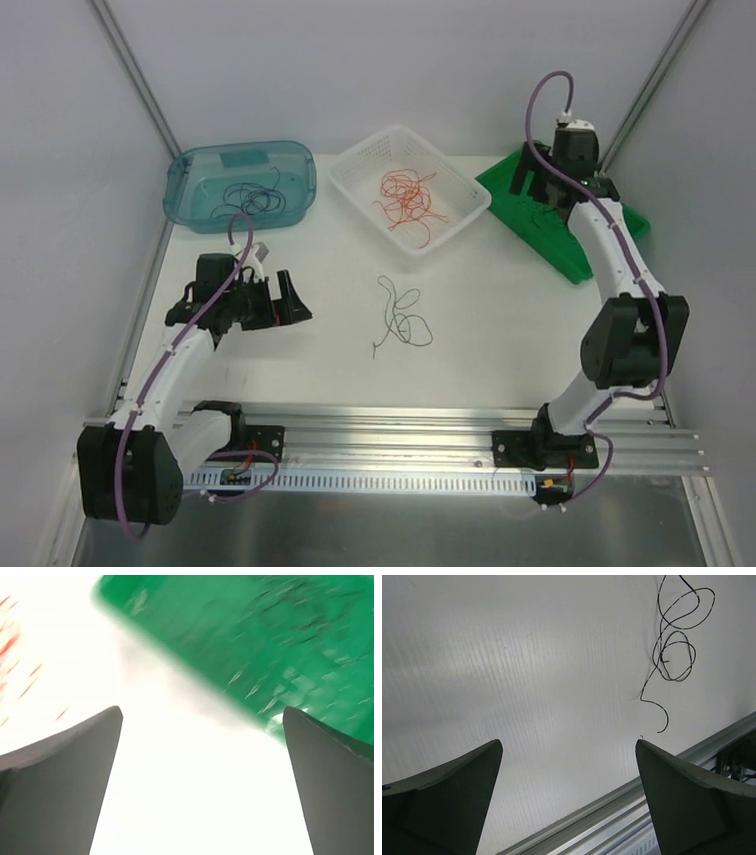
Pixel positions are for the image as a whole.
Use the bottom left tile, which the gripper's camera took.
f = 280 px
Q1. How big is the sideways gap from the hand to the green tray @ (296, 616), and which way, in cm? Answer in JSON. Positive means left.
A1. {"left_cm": -11.7}

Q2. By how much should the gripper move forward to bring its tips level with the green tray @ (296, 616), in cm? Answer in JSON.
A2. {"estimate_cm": 21.4}

